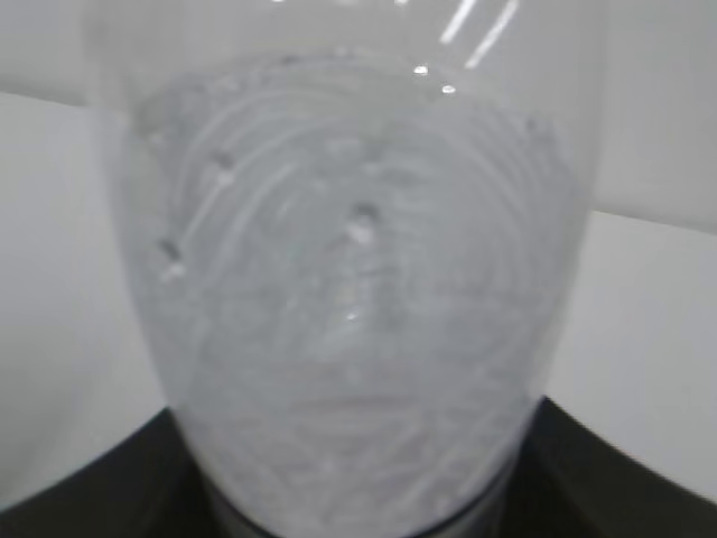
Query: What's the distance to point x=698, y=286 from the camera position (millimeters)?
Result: ~389 millimeters
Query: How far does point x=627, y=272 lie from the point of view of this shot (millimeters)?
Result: ~390 millimeters
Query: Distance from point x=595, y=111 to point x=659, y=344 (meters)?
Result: ~0.16 meters
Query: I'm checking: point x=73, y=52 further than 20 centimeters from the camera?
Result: yes
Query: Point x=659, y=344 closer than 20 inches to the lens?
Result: yes
